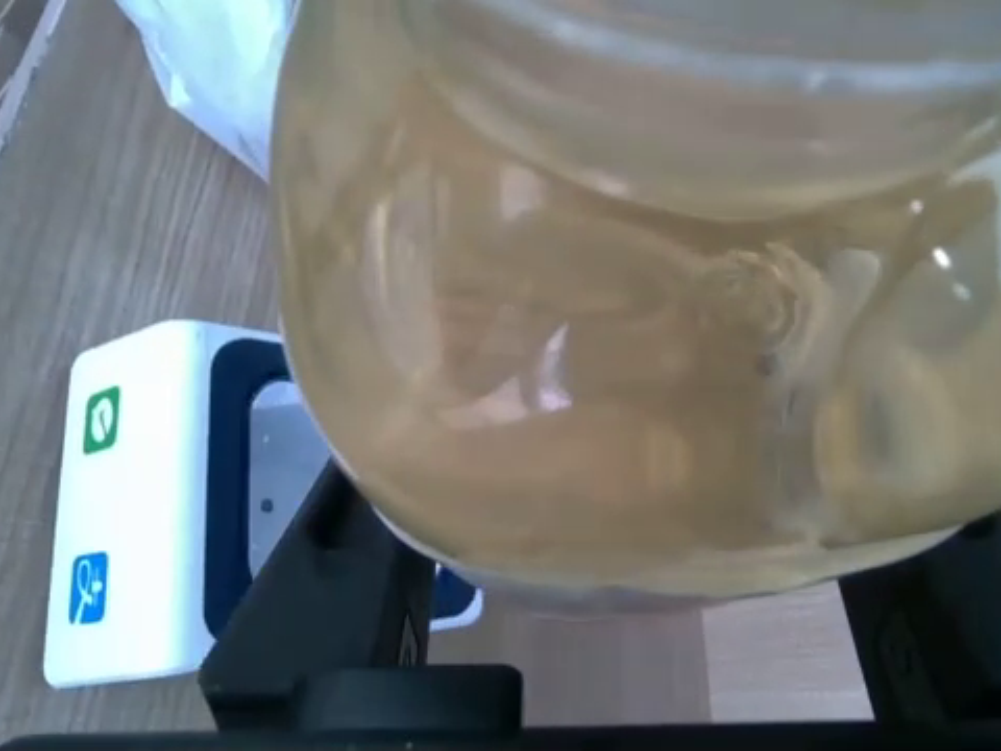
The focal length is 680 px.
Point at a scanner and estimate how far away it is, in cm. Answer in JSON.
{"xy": [155, 512], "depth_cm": 17.6}
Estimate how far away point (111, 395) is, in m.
0.194
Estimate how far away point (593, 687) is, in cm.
36.2
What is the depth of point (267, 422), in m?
0.199
